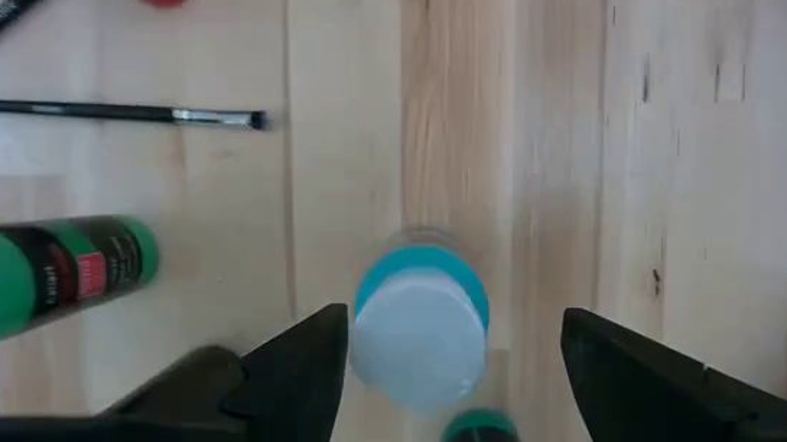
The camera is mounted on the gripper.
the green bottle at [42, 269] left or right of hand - left
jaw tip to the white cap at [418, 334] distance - 0.024 m
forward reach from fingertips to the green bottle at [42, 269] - 0.029 m
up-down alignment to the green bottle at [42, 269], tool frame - up: 0.001 m
